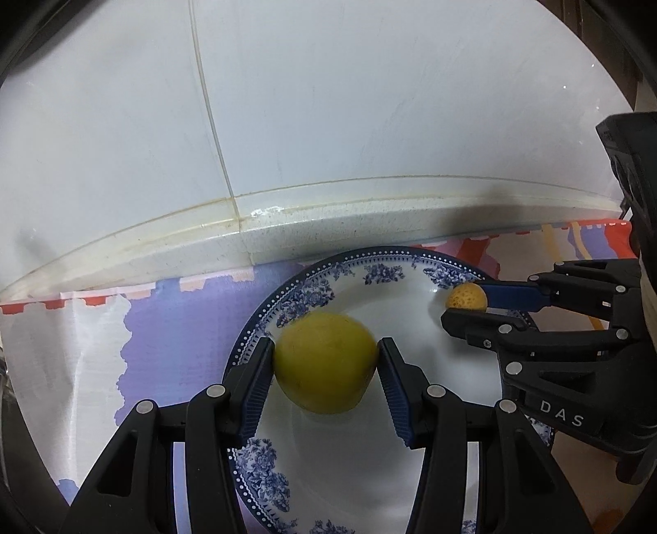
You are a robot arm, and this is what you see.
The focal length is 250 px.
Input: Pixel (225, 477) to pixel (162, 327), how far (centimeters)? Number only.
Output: 15.5
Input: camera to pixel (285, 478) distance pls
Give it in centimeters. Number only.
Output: 9.9
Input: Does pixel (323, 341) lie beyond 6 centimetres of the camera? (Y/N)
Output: Y
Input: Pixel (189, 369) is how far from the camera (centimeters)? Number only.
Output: 14.3
